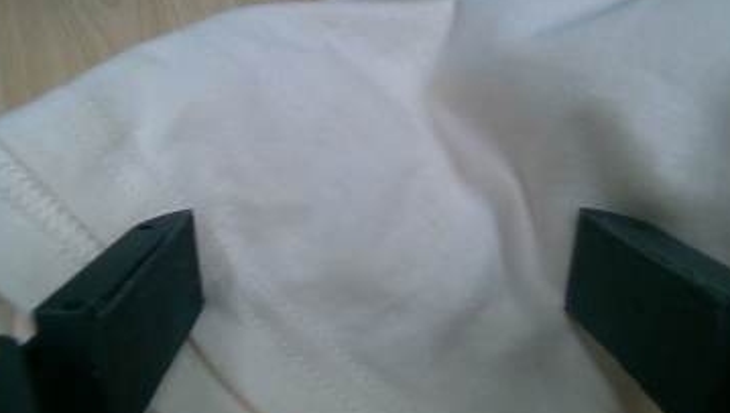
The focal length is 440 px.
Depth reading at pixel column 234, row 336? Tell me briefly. Depth: 9.5 cm.
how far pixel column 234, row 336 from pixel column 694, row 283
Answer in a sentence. I get 8.3 cm.
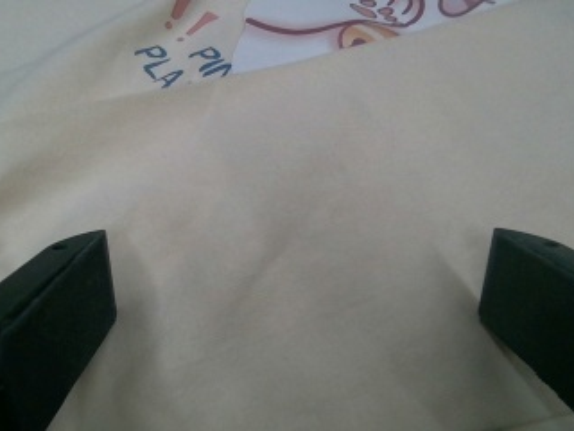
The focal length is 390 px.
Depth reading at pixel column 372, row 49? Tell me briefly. Depth: 16.0 cm.
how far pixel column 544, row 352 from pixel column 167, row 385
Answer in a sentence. I get 7.6 cm.
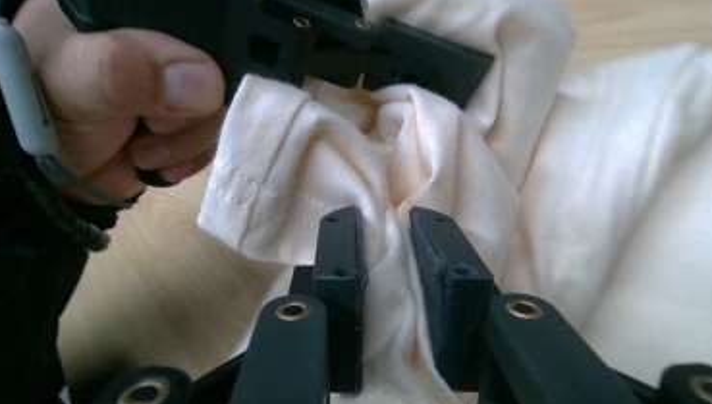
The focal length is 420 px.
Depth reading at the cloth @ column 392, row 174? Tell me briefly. Depth: 11.5 cm.
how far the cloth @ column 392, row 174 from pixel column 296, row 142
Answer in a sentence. I get 3.1 cm.
